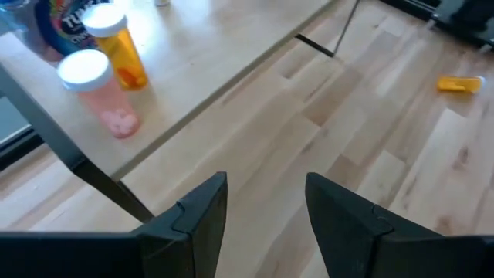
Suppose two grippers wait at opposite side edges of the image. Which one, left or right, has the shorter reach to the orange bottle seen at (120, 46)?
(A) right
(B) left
B
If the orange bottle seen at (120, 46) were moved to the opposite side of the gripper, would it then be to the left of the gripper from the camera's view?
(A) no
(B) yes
A
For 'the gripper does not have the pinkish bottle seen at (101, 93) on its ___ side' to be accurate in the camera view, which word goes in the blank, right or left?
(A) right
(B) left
A
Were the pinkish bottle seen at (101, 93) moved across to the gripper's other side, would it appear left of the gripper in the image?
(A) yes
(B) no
B
